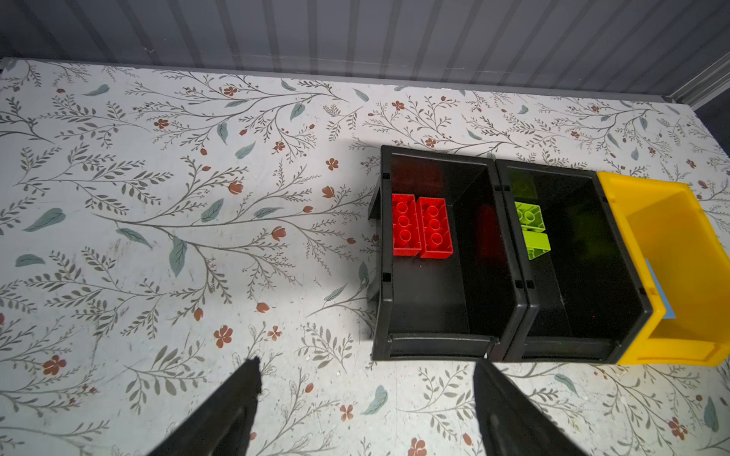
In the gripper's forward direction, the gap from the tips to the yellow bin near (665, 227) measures 20.9 centimeters.
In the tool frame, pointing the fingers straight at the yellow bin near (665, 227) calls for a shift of 35.9 centimeters right and 4.9 centimeters down.
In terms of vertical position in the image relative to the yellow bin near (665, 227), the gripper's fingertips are further down.
